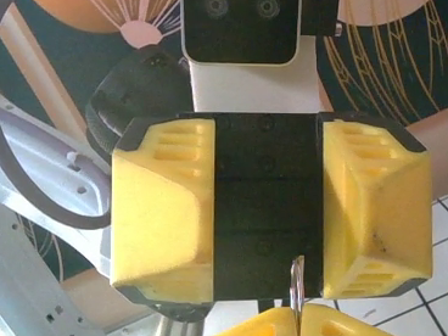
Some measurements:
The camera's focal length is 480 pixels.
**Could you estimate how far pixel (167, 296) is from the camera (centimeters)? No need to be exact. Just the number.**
13

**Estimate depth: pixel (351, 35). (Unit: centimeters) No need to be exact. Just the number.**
70

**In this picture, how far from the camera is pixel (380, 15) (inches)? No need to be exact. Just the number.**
27

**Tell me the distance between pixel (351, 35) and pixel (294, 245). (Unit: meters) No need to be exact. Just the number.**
0.60

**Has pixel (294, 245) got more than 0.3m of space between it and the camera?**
No

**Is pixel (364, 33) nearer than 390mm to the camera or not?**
No

